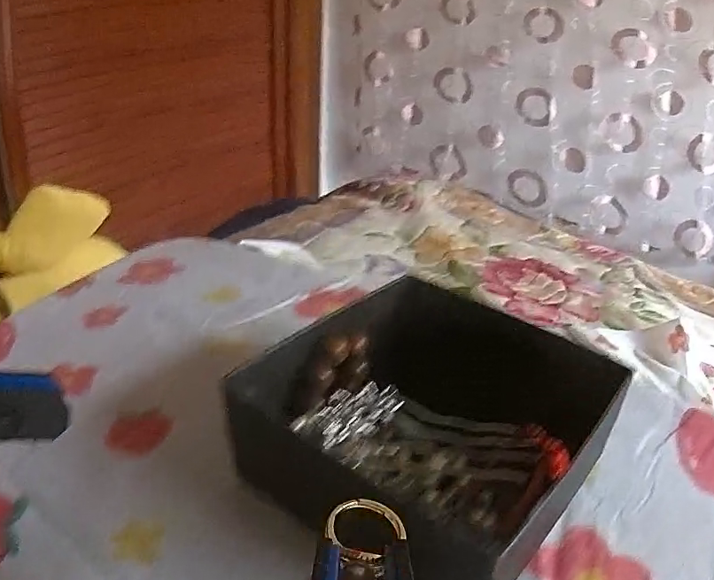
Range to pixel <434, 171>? 2197 mm
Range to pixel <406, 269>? 1069 mm
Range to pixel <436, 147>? 2148 mm
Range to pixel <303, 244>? 1071 mm
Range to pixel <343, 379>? 249 mm
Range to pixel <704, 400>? 725 mm
